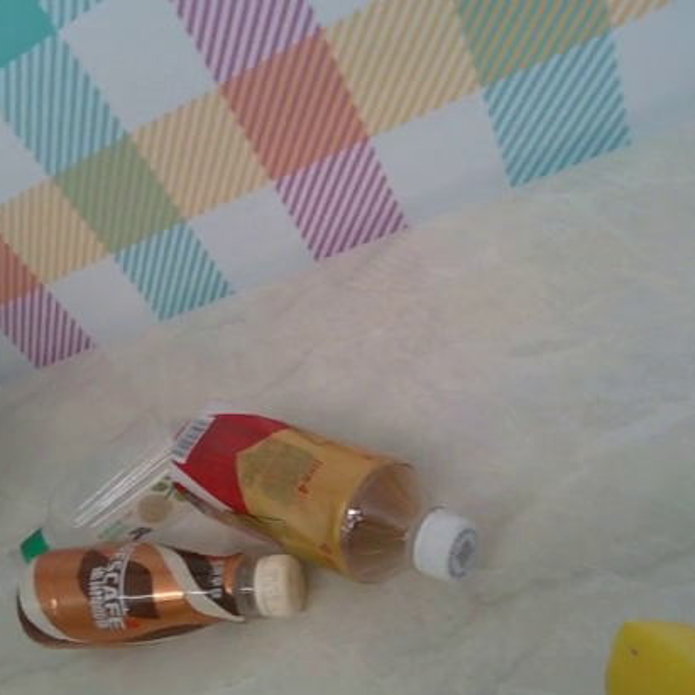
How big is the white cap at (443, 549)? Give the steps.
Real size ≈ 2.8 cm
Opposite edges: (431, 574), (459, 518)
Size in the image = √((459 - 431)² + (574 - 518)²) = 63 px
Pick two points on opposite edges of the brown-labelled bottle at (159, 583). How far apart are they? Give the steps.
Real size ≈ 5.0 cm
Opposite edges: (157, 544), (163, 637)
Size in the image = √((163 - 157)² + (637 - 544)²) = 93 px
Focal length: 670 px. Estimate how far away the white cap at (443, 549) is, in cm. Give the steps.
Depth = focal length × real size / size in the image = 670 × 2.8 / 63 = 29.8 cm
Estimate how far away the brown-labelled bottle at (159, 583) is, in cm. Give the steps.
Depth = focal length × real size / size in the image = 670 × 5.0 / 93 = 36.0 cm
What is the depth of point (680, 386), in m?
0.335
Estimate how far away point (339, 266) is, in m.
0.567
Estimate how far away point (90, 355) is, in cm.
68.9
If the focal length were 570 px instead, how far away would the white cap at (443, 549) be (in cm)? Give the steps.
Depth = focal length × real size / size in the image = 570 × 2.8 / 63 = 25.3 cm
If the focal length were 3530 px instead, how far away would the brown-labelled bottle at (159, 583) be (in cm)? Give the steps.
Depth = focal length × real size / size in the image = 3530 × 5.0 / 93 = 189.8 cm
